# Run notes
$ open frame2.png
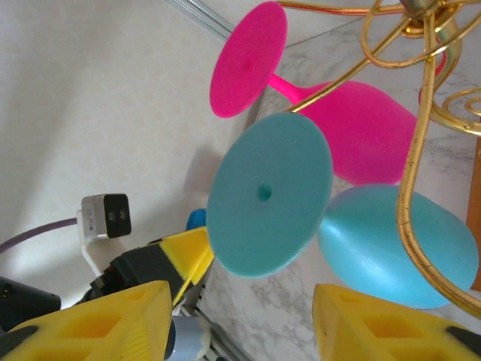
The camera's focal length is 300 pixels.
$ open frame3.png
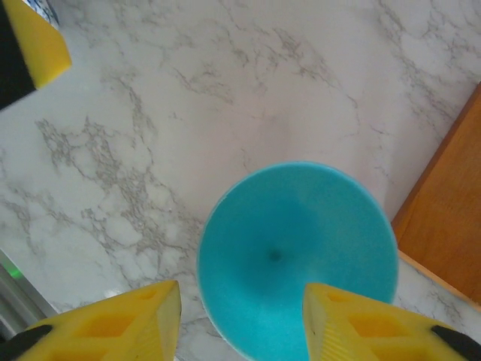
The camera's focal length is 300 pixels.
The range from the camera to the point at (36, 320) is 28 cm.
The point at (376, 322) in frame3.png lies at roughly 7 cm from the camera.
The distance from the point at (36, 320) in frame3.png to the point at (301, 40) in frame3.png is 40 cm.
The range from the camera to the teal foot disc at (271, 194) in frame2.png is 13 cm.
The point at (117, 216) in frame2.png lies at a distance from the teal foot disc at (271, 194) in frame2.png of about 20 cm.
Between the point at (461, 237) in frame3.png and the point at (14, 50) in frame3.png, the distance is 33 cm.
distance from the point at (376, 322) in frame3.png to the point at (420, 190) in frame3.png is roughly 24 cm
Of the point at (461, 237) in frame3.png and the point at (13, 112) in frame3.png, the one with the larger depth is the point at (13, 112) in frame3.png.
